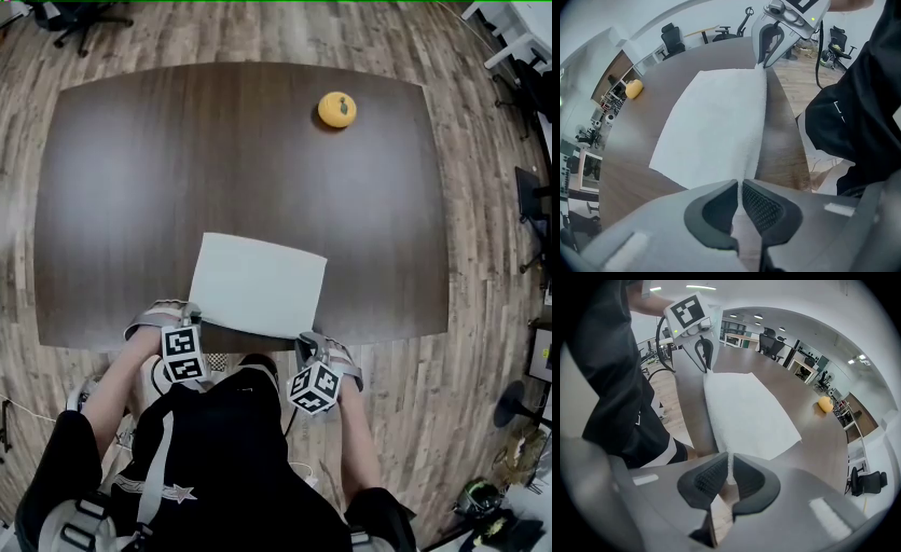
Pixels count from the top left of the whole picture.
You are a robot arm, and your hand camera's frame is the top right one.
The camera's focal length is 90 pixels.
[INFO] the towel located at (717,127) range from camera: 0.166 m
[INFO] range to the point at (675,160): 0.164 m
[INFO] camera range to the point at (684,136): 0.179 m
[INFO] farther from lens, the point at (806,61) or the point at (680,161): The point at (806,61)
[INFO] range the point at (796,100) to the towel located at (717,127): 1.318 m
